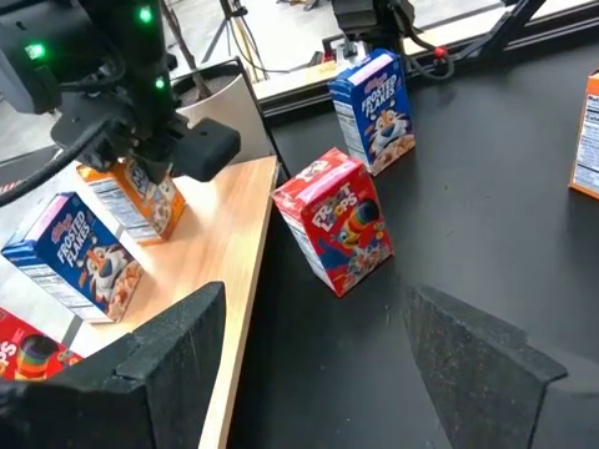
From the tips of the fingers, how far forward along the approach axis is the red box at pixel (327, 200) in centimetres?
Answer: 22.0 centimetres
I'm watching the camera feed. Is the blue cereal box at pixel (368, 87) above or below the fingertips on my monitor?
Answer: Above
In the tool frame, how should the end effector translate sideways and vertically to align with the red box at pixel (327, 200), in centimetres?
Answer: Right 2.8 centimetres, then down 3.5 centimetres
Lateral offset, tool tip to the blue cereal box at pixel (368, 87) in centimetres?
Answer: Right 8.3 centimetres
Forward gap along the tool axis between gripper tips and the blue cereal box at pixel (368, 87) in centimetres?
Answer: 35.6 centimetres
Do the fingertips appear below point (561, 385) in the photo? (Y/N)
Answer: N
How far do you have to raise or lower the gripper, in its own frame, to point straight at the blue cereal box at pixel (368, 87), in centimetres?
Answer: Up 4.9 centimetres
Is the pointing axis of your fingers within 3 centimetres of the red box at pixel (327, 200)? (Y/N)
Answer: N
